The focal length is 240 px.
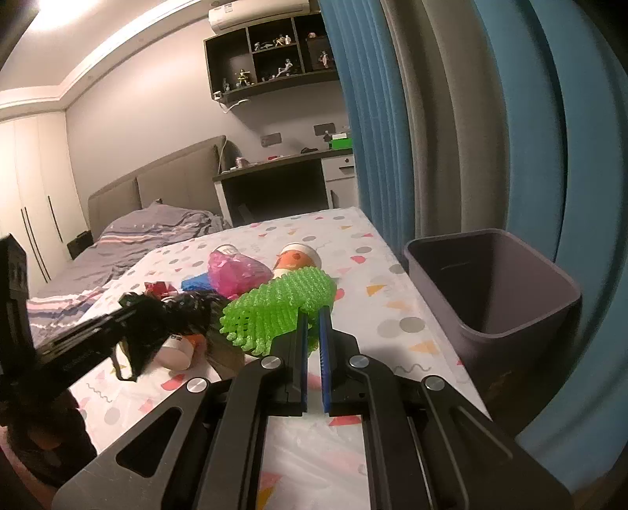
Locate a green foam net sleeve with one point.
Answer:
[278,306]

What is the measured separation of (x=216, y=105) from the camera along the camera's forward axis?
167.5cm

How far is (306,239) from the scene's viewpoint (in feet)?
1.890

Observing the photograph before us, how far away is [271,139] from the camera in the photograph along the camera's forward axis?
185.8cm

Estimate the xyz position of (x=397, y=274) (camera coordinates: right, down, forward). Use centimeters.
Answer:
(13.7, 2.8, 37.6)

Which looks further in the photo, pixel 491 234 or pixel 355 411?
pixel 491 234

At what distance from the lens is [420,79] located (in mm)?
387

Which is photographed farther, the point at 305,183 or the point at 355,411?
the point at 305,183

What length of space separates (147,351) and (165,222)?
1750 millimetres

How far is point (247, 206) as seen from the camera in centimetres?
182.2

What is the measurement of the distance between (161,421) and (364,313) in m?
0.285

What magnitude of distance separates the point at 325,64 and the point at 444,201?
1646mm

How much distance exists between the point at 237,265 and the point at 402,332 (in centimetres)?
23.5

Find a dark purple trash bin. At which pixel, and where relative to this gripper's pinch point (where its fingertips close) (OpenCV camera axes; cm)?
(510, 314), offset (37.6, 7.3, 21.0)

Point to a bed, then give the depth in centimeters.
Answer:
(149, 235), 146.1 centimeters

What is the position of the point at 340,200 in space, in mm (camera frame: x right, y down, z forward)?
(179, -363, 1537)

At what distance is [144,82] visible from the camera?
4.844ft

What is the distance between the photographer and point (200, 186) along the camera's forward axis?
1697mm

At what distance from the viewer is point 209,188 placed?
5.569ft

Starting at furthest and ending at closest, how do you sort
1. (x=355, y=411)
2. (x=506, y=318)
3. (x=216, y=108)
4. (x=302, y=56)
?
(x=216, y=108) > (x=302, y=56) > (x=506, y=318) > (x=355, y=411)
